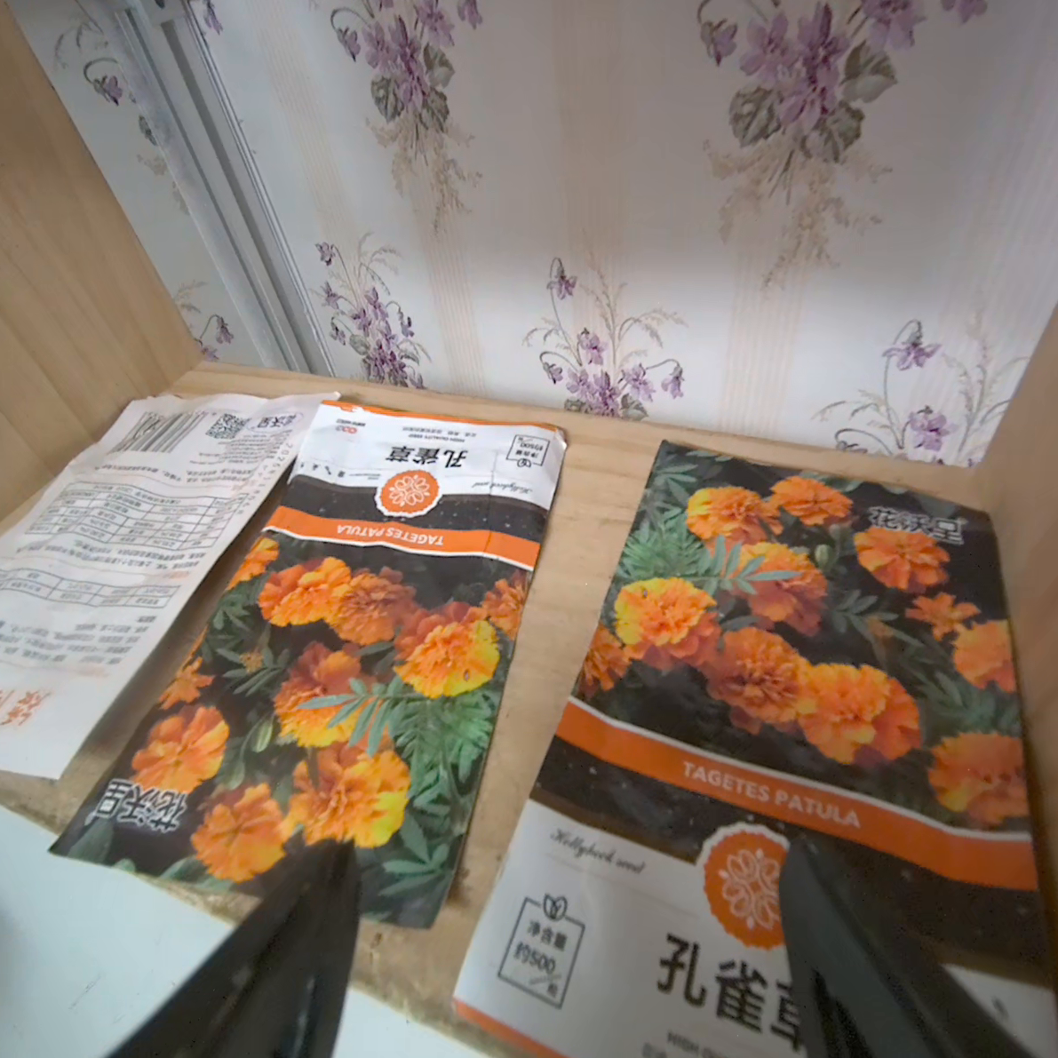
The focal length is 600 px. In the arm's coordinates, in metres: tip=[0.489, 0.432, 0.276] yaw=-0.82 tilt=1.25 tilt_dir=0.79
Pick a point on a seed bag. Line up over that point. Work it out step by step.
Seed bag: at (805, 666)
Going straight down, the gripper lands at: (584, 952)
Gap right in the image ≈ 0.064 m
Gap up in the image ≈ 0.062 m
Image right, in the arm's axes = (cos(yaw), sin(yaw)) = (cos(-0.82), sin(-0.82)) = (0.682, -0.731)
Image up, in the arm's axes = (-sin(yaw), cos(yaw)) = (0.731, 0.682)
Move = gap right × image right + gap up × image up = 0.064 × (0.682, -0.731) + 0.062 × (0.731, 0.682) = (0.089, -0.004) m
Goal = tip + move = (0.489, 0.432) + (0.089, -0.004) = (0.578, 0.428) m
Distance to move = √(0.089² + (-0.004)²) = 0.089 m
Lined up before moving (within 0.02 m)? 0.089 ≥ 0.02, so no
